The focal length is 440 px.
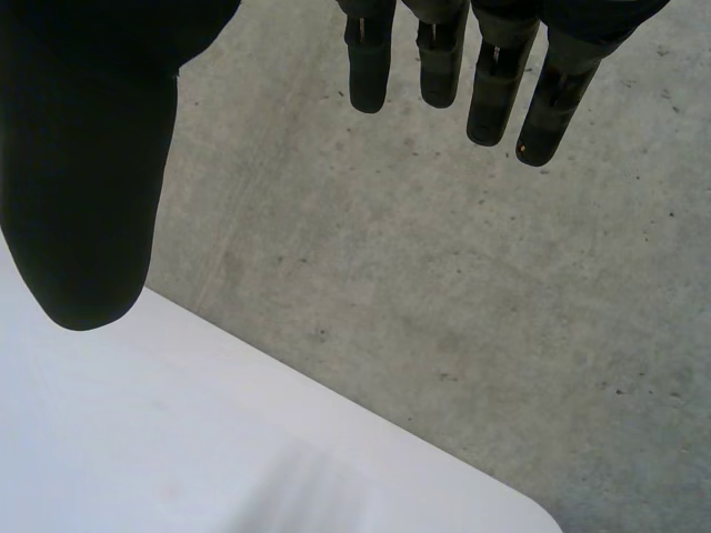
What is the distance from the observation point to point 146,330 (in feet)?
2.018

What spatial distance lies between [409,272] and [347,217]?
128 mm

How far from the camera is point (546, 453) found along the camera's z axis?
2.163 feet

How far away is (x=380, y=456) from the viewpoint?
58.0 cm

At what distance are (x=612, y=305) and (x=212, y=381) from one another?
0.562 m

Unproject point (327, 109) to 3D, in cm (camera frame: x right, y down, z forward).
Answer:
(-3.7, -23.5, 67.0)

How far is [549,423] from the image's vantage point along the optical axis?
0.654 metres

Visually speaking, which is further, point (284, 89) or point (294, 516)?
point (284, 89)

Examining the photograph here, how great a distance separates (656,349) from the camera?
0.613 m

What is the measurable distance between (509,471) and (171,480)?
0.512 meters

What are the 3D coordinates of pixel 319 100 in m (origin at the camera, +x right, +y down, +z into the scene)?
(-0.049, -0.250, 0.671)

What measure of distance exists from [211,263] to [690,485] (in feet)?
2.611

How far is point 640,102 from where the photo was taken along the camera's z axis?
1.907ft

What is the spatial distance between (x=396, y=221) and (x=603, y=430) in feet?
1.430

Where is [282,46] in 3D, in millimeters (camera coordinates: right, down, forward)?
(-106, -336, 673)

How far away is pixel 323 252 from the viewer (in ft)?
2.269

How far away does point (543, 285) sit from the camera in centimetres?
63.4

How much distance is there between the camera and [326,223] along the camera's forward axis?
0.687 m

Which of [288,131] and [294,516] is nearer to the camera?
[294,516]

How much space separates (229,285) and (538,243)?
1.591ft

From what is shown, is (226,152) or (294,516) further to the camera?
(226,152)
